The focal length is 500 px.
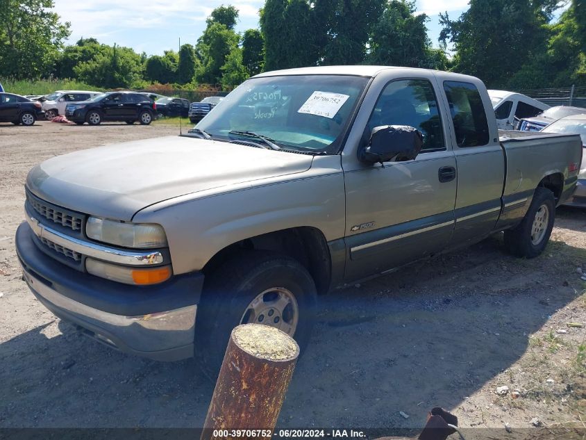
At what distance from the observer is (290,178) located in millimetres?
2994

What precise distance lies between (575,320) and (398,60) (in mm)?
26033

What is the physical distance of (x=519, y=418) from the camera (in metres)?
2.97

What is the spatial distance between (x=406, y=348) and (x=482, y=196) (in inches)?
64.7

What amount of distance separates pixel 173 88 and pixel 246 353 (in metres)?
46.1

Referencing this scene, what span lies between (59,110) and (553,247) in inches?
1003

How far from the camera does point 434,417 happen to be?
2.27m

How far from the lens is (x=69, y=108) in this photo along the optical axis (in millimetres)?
23227

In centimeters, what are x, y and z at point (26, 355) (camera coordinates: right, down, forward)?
(-187, 95, 346)

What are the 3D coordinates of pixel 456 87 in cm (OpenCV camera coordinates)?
(145, -117, 438)

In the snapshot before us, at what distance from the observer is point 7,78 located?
43.6m

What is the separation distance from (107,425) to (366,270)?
1.97m

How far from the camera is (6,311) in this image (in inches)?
160

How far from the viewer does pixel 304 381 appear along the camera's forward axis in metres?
3.28

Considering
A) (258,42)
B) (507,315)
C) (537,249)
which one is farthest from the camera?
(258,42)

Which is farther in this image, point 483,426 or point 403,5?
point 403,5

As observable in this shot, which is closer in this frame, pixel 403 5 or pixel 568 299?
pixel 568 299

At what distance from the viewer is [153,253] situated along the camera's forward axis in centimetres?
247

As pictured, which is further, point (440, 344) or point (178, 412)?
point (440, 344)

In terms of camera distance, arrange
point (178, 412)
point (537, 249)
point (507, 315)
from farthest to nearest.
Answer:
point (537, 249) → point (507, 315) → point (178, 412)

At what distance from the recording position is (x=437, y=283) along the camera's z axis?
497 cm

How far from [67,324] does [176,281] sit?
5.90ft

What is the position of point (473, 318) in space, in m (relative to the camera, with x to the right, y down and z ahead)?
(1.55, 0.84, 4.25)
